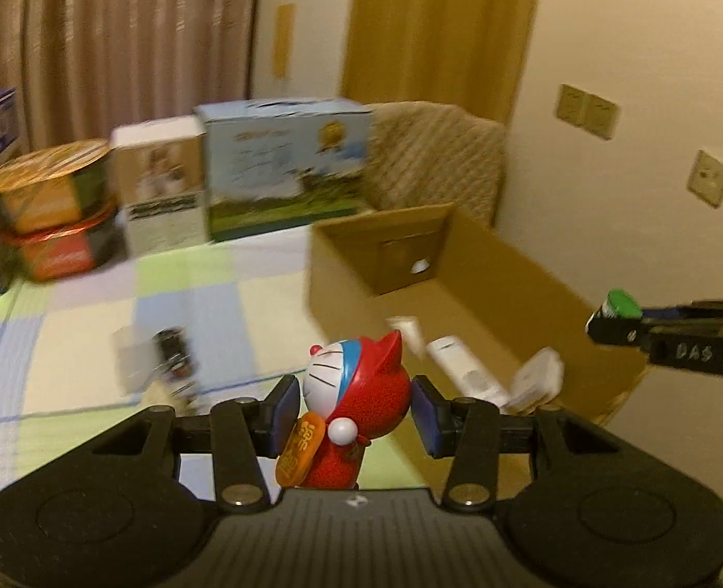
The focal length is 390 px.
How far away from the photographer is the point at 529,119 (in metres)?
0.87

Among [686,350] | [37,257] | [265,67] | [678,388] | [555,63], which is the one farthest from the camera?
[265,67]

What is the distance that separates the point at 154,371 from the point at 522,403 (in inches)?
16.17

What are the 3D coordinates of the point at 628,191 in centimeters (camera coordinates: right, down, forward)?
(58.5, -22.2, 68.4)

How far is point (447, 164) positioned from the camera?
2.772ft

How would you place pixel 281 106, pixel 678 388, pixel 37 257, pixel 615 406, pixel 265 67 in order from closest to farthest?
pixel 615 406
pixel 37 257
pixel 281 106
pixel 678 388
pixel 265 67

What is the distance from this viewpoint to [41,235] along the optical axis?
15.69 inches

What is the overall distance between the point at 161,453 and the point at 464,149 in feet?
2.95

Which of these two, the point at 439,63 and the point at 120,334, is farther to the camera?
the point at 439,63

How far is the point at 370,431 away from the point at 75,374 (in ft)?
1.31

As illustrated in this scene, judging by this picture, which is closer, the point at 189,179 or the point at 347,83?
the point at 189,179

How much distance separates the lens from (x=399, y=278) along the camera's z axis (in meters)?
0.54

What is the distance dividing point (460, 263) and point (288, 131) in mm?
318

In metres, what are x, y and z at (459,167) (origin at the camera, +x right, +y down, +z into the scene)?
(0.230, -0.296, 0.861)

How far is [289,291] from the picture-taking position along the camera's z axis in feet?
1.72

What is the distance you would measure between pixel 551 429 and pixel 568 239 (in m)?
0.92

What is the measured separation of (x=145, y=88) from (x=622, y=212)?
153.8cm

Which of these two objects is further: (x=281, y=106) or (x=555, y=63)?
(x=555, y=63)

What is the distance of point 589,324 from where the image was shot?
0.22 metres

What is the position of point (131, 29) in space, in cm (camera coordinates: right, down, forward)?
(-80.8, -92.9, 94.8)

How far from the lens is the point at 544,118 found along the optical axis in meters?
0.83

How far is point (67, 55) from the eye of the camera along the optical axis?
85.8cm

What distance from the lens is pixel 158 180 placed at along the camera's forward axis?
0.48m
